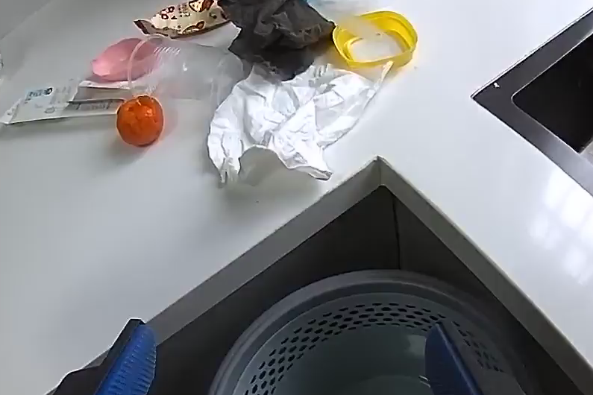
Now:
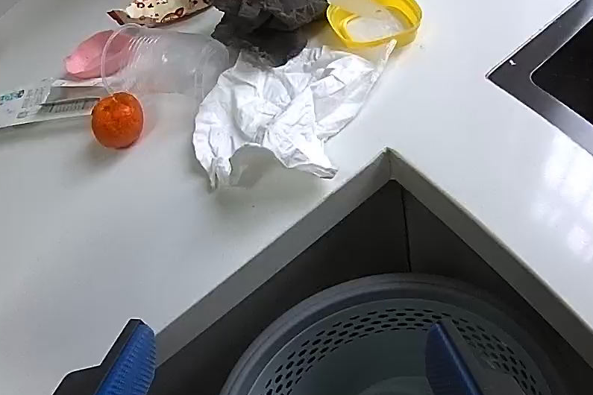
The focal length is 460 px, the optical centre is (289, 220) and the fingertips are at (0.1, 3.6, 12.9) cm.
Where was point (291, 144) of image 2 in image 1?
[292, 148]
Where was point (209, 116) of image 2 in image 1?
[223, 121]
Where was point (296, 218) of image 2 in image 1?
[293, 214]
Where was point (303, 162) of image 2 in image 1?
[302, 164]
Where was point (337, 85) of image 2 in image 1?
[337, 99]
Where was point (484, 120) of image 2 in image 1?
[470, 136]
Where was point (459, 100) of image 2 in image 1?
[447, 117]
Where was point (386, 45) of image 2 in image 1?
[383, 66]
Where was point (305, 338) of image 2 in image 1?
[297, 326]
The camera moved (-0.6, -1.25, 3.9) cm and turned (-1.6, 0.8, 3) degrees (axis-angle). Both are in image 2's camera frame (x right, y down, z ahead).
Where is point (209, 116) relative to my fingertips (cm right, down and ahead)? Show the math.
Same point in image 1: (223, 121)
Lens distortion: small
Without the rotation = (223, 121) rotated by (1.6, -0.8, -3) degrees = (211, 111)
Parallax in y = 111 - 116 = -5 px, too small to triangulate
Estimated depth: about 34.5 cm
Right of the camera: about -6.1 cm
Down from the camera: about -8.0 cm
From the fingertips = (right, down, depth) - fingertips = (-6.1, -8.0, 34.5) - (0.1, 3.6, 12.9) = (-6.2, -11.6, 21.6) cm
Is that point where the fingertips would close? no
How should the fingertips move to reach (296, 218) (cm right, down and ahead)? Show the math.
Same point in image 1: (293, 214)
Lens distortion: small
Without the rotation = (293, 214) rotated by (1.6, -0.8, -3) degrees = (286, 201)
Parallax in y = 201 - 218 = -17 px
Pixels from centre = 201 - 220 = -19 px
Depth = (focal length * move down - pixels from centre * move ahead) / parallax = (460 * (-1.25) - (-19) * 3.9) / (-17) = (-575 - (-74.1)) / (-17) = -500.9 / (-17) = 29.5 cm
Right of the camera = (x - centre x) * depth / focal length = (296 - 289) * 29.5 / 460 = 0.4 cm
Down from the camera = (y - centre y) * depth / focal length = (218 - 220) * 29.5 / 460 = -0.1 cm
From the fingertips = (right, down, depth) - fingertips = (0.4, -0.1, 29.5) - (0.1, 3.6, 12.9) = (0.3, -3.7, 16.6) cm
Is that point where the fingertips would close? no
